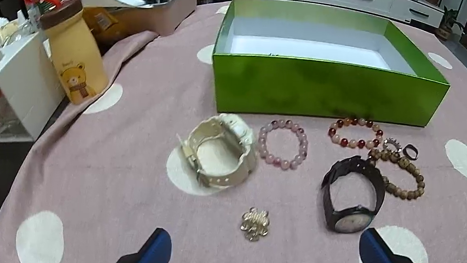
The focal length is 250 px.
**If the camera turned away from the black watch by mistake, from which edge of the view would the black watch leave, right or left?**
right

**Sweeping the gripper from the image's right edge toward its left edge, which object does it meet first, the gold brooch or the yellow bottle at (76,58)?**
the gold brooch

**Someone behind the camera has a finger on the gold brooch. Should I tell them to slide it right or left to reach the yellow bottle at (76,58)?**
left

**Which of the yellow bottle at (76,58) or the black watch leaves more empty space between itself and the top of the image?**
the black watch

